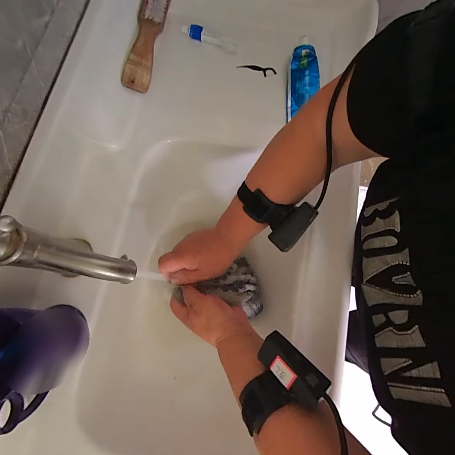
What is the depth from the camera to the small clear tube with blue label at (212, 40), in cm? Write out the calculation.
Opposite edges: (182, 27), (237, 48)
True span across the view: about 10.9 cm
Span in pixels = sqrt((237 - 182)^2 + (48 - 27)^2) = 59 px
Focal length: about 250 px
Distance from the camera = focal length * true span / span in pixels = 250 * 10.9 / 59 = 46.2 cm
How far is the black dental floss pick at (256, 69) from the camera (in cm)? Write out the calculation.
Opposite edges: (236, 67), (276, 73)
True span across the view: about 7.3 cm
Span in pixels = sqrt((276 - 236)^2 + (73 - 67)^2) = 40 px
Distance from the camera = focal length * true span / span in pixels = 250 * 7.3 / 40 = 45.6 cm
